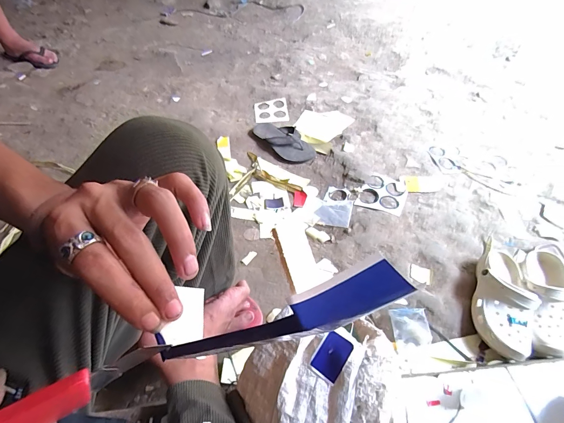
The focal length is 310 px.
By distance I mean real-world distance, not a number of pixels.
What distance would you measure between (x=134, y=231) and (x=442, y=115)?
125.1 centimetres

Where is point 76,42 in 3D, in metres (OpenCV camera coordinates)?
(-1.010, -0.834, 1.513)

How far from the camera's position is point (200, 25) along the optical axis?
5.678 feet

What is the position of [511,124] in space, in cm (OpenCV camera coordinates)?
(83.6, -31.8, 112.0)

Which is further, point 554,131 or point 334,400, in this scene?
point 554,131

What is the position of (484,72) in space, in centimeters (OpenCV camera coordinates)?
(91.2, -63.0, 138.5)

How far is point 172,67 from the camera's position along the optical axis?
4.724 ft

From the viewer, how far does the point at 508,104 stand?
1196mm

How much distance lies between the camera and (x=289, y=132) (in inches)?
43.51

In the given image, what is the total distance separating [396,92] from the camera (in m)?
1.245

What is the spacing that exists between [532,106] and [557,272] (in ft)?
2.606

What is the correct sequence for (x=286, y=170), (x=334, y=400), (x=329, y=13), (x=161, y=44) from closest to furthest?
(x=334, y=400) → (x=286, y=170) → (x=161, y=44) → (x=329, y=13)

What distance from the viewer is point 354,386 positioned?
0.385 metres

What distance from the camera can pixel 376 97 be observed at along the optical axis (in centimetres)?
123.6

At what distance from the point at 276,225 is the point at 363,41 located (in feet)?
4.004

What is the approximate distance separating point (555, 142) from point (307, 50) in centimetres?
108.3

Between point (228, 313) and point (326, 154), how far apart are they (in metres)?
0.670

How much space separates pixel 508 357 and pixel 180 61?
163.0 centimetres

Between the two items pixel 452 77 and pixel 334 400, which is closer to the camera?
pixel 334 400

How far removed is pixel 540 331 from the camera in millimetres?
617

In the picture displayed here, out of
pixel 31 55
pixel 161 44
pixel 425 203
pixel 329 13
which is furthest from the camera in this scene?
pixel 329 13

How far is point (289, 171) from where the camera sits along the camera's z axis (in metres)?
1.034
